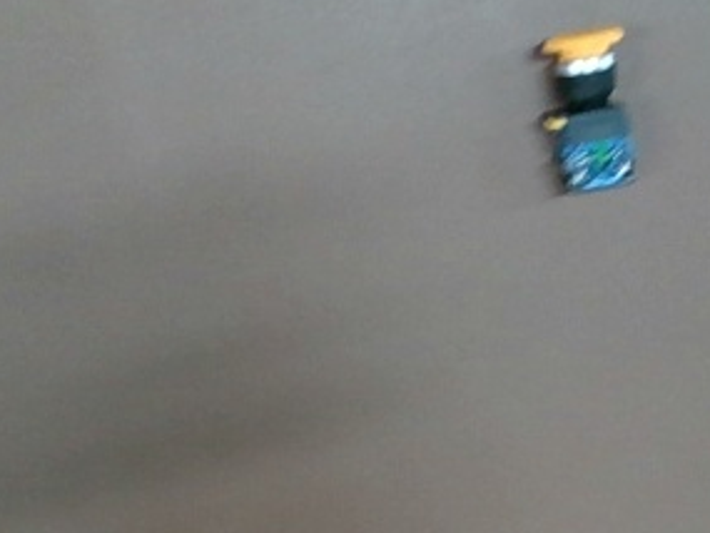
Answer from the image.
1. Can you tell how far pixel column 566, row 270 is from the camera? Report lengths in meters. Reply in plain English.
Pixel column 566, row 270 has a depth from the camera of 0.525 m.
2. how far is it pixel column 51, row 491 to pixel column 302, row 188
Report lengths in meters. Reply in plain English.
Pixel column 302, row 188 lies at a distance from pixel column 51, row 491 of about 0.223 m.
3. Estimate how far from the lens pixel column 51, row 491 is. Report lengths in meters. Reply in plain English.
Looking through the camera, pixel column 51, row 491 is about 0.540 m away.
